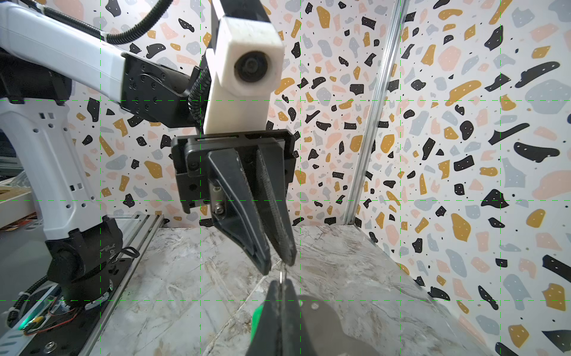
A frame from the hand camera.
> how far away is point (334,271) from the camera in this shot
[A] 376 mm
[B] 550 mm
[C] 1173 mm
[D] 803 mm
B
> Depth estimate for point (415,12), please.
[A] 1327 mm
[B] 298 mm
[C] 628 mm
C
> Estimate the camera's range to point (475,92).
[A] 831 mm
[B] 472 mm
B
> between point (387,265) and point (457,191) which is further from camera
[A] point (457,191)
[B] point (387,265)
B
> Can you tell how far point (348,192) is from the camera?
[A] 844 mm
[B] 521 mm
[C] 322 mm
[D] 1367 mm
A
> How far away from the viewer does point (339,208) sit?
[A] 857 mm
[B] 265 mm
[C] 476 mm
A
